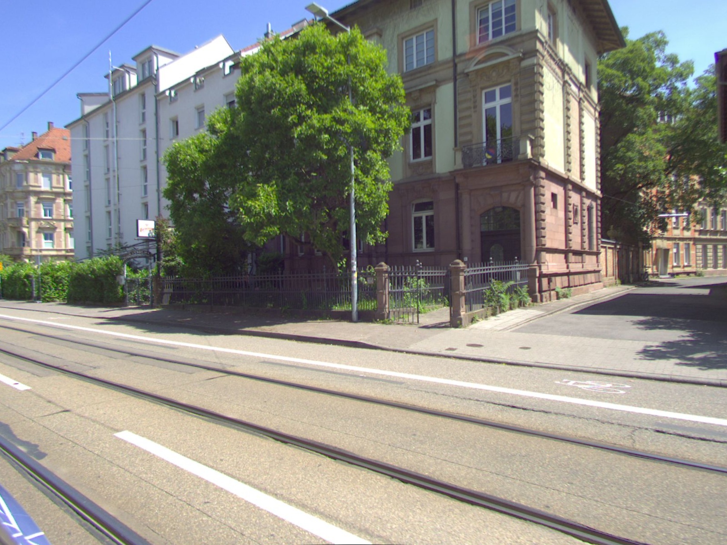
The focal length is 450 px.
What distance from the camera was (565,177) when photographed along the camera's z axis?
18.9m

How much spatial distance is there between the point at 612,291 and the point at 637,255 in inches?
706

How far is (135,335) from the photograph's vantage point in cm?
1199

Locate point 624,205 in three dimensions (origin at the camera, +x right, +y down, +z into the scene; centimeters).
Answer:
(2029, -502, 3546)

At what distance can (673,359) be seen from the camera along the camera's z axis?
7.32 meters

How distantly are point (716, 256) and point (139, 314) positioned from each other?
178 ft

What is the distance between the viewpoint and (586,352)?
8187 mm

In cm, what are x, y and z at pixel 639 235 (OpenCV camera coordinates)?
(2052, -271, 3400)

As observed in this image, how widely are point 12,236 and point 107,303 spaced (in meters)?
42.6

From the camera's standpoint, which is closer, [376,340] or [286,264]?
[376,340]

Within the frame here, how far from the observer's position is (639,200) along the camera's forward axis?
34.7 metres

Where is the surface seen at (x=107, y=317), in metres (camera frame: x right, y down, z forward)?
(-10.67, 1.82, 18.78)

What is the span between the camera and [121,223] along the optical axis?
36043mm

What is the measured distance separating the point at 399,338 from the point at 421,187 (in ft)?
33.5

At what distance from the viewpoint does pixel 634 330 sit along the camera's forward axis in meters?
9.62

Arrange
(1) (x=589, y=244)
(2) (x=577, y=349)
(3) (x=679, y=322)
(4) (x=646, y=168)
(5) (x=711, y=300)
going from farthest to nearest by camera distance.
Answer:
(4) (x=646, y=168) → (1) (x=589, y=244) → (5) (x=711, y=300) → (3) (x=679, y=322) → (2) (x=577, y=349)

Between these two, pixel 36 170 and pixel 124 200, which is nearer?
pixel 124 200

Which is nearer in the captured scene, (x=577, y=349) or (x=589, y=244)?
(x=577, y=349)

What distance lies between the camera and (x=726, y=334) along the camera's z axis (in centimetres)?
872

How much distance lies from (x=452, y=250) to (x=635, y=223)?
22599 millimetres

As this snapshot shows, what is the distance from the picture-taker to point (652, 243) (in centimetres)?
3434

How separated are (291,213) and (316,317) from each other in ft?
10.9

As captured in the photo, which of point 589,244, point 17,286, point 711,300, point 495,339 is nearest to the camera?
point 495,339
